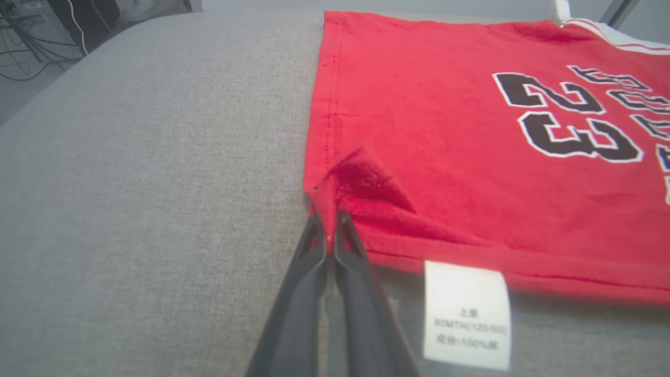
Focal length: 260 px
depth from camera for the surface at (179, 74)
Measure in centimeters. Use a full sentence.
From the lens, the surface at (179, 74) is about 22.4cm away.
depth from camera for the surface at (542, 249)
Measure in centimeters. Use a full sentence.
From the lens, the surface at (542, 249) is about 11.7cm away.
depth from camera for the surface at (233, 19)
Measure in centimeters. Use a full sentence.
From the lens, the surface at (233, 19) is about 30.7cm away.
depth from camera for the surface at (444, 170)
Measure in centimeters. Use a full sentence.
From the lens, the surface at (444, 170) is about 14.5cm away.
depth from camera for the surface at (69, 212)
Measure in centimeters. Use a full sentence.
From the lens, the surface at (69, 212) is about 14.2cm away.
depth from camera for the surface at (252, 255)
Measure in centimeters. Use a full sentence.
From the lens, the surface at (252, 255) is about 12.8cm away.
